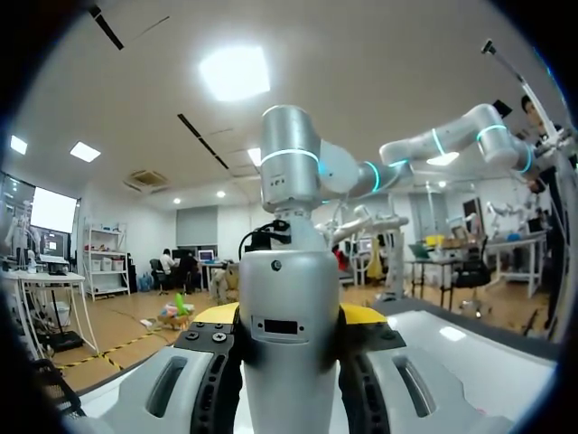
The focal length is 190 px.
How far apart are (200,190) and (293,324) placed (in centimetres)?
472.0

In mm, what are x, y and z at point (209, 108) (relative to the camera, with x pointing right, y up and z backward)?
(-1005, 1391, -1837)

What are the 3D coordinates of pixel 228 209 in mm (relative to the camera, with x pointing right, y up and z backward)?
(-1774, 390, -4972)

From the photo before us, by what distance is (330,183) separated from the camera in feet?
1.134

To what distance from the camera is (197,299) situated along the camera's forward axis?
330.6cm

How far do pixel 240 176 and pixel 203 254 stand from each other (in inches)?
87.70

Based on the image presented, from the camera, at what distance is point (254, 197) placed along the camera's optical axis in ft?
16.322

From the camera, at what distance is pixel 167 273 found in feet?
13.027

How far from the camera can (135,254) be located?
3573 millimetres

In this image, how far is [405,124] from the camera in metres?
2.232

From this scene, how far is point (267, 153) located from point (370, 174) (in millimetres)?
316

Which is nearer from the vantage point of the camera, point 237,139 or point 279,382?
point 279,382

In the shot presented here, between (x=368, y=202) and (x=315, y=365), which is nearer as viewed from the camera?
(x=315, y=365)

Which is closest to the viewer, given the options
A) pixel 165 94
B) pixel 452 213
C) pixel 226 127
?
pixel 165 94

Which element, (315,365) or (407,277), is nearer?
(315,365)

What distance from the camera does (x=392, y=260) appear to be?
192.9cm

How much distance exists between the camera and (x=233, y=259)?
4.700 meters

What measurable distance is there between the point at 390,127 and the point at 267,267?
3.100 metres

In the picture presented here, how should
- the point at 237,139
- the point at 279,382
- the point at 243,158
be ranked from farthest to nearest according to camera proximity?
the point at 243,158 > the point at 237,139 > the point at 279,382

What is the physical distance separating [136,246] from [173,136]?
3.302 meters

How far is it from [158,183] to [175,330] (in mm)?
3277

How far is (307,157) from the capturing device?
0.281 metres

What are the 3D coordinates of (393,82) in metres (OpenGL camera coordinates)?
(1.130, 1.597, -1.506)
